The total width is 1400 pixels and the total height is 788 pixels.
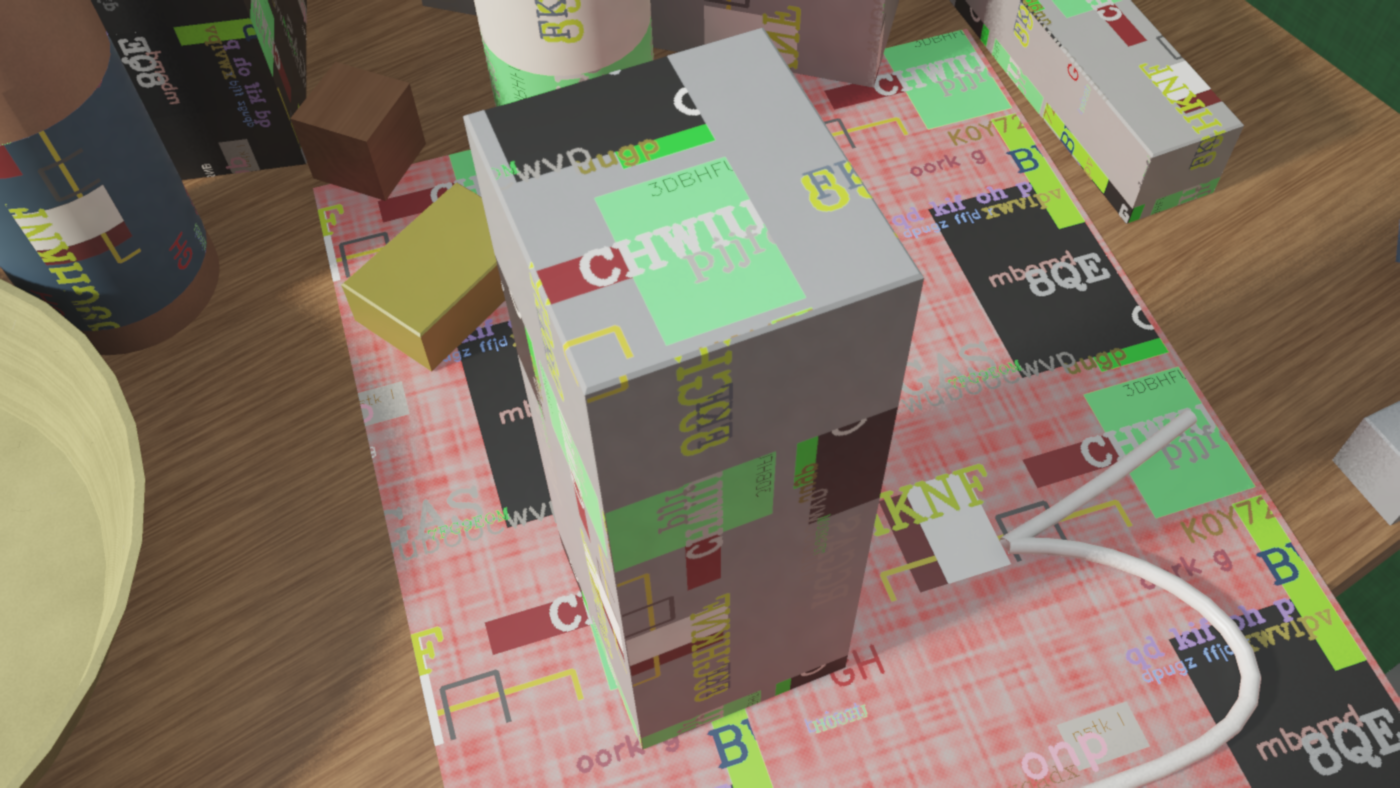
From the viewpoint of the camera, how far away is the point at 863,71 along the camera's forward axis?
534 millimetres

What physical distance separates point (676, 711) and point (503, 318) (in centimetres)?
17.0

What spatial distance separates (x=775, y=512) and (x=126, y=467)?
218 millimetres

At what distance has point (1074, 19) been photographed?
1.662ft

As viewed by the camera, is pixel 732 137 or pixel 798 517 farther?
pixel 798 517

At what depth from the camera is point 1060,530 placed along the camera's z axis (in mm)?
428

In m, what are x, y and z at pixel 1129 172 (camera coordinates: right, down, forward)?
(0.158, -0.081, 0.484)

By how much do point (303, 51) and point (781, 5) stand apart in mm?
201

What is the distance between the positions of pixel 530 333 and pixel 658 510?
0.048 meters

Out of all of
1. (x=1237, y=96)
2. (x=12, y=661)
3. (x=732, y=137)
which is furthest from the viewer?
(x=1237, y=96)

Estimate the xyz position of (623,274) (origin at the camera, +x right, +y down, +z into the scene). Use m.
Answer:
(-0.014, -0.022, 0.243)

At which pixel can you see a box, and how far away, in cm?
[702,365], 23.7 cm

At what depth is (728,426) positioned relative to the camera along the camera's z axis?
25.8 centimetres

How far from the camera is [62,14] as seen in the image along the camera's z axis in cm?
38.2

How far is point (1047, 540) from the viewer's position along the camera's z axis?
420mm

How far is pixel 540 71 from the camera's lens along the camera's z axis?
0.448m

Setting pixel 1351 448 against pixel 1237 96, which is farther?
pixel 1237 96

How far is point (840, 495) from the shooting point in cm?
30.3
